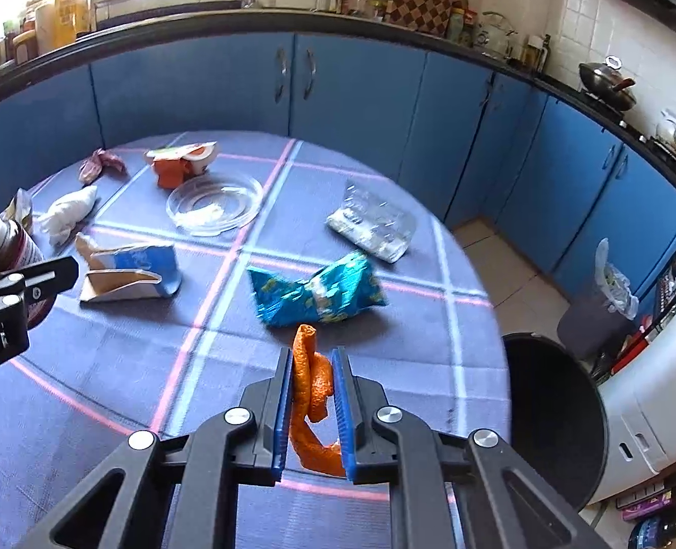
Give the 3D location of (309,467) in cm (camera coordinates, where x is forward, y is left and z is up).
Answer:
(11.1, 1.0, -7.9)

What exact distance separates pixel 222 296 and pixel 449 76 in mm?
880

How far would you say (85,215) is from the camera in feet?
0.763

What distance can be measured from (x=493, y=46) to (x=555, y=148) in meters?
0.559

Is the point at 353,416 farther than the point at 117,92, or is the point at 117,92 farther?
the point at 117,92

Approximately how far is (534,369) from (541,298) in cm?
104.9

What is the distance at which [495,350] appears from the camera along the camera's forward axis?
0.675ft

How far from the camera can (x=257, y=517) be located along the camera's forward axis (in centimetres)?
11.6

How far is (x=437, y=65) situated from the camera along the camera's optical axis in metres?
0.681

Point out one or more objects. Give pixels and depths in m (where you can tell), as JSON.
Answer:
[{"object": "black bin", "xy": [553, 410], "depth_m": 0.323}, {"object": "purplish wrapper", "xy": [100, 165], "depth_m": 0.294}, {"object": "clear plastic pack", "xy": [371, 223]}, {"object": "small lined bin", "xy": [598, 307]}, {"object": "torn blue carton", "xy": [128, 272], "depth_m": 0.174}, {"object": "clear glass dish", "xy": [215, 202]}]

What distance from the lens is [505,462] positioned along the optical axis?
0.058 meters

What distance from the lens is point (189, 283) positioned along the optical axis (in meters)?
0.209

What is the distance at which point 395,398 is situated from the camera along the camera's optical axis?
6.79 inches

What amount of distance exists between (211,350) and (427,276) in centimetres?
17.2

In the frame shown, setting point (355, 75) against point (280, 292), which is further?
point (355, 75)

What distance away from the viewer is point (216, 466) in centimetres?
5.6

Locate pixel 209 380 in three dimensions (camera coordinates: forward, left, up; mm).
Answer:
(163, 73, -62)

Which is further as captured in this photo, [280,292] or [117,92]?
[117,92]
